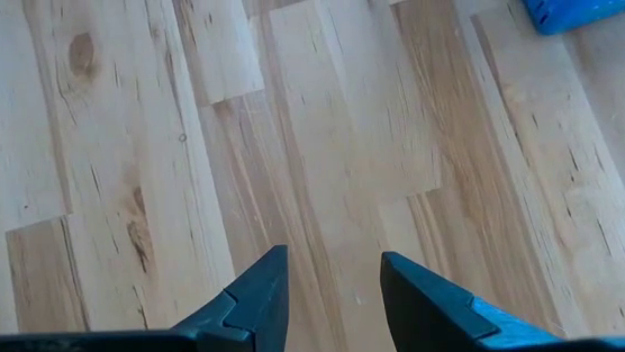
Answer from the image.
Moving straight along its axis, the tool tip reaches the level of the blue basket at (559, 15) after 0.121 meters.
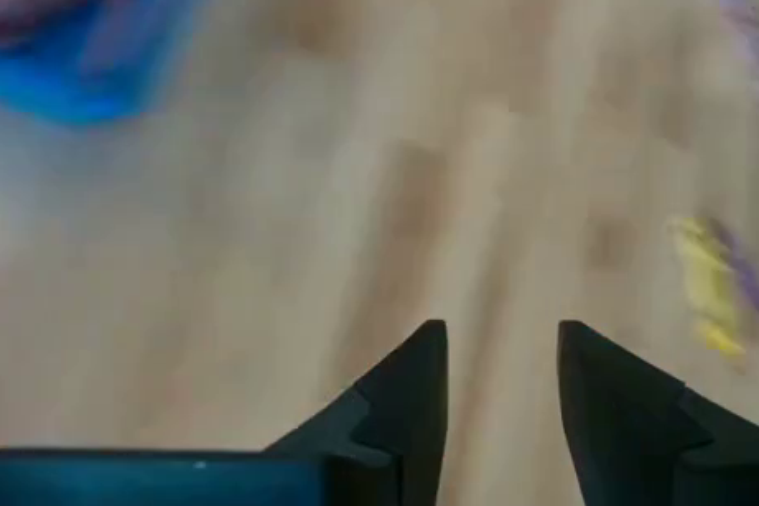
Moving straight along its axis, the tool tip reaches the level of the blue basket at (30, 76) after 0.113 meters.
